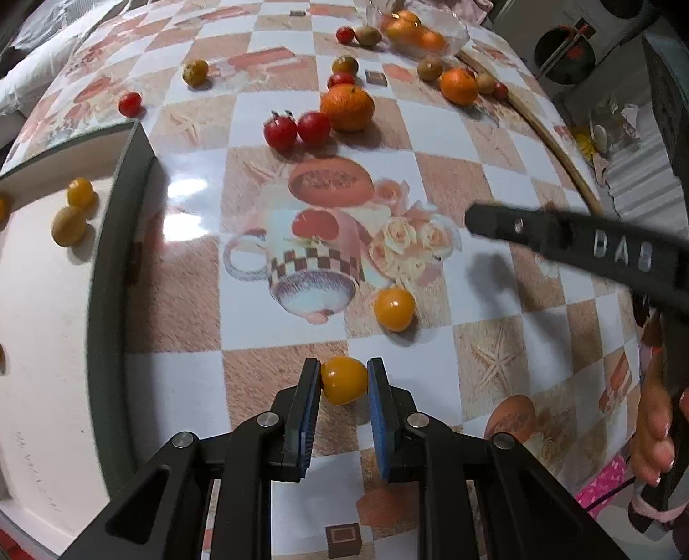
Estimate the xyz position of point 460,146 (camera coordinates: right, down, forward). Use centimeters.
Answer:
(9.8, -11.4, 20.6)

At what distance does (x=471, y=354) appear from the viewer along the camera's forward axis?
0.159 m

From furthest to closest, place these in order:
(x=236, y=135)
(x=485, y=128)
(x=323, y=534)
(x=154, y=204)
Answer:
(x=485, y=128), (x=236, y=135), (x=154, y=204), (x=323, y=534)

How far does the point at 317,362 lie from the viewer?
0.381ft

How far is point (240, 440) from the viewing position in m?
0.061

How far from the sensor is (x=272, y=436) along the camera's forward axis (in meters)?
0.068

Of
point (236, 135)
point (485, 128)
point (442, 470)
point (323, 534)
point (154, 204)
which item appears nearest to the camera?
point (442, 470)

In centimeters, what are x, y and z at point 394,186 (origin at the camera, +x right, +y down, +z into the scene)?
(3.3, -6.2, 17.8)

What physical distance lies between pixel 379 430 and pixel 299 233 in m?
0.114

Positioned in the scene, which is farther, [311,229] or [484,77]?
[484,77]

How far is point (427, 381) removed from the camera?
0.490 feet

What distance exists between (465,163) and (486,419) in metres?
0.192

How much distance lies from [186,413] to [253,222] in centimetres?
11.2

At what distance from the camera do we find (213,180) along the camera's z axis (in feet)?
0.505

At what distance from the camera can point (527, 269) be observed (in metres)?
0.188

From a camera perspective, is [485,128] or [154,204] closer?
[154,204]

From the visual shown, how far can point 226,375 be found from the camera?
5.08 inches

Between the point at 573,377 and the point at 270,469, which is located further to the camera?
the point at 573,377

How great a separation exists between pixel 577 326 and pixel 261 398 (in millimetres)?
262

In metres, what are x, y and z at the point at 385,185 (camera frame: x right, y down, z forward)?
(0.027, -0.063, 0.177)

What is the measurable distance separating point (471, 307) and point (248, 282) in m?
0.136

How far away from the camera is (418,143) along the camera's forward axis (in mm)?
195

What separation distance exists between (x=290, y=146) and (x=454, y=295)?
0.458 ft
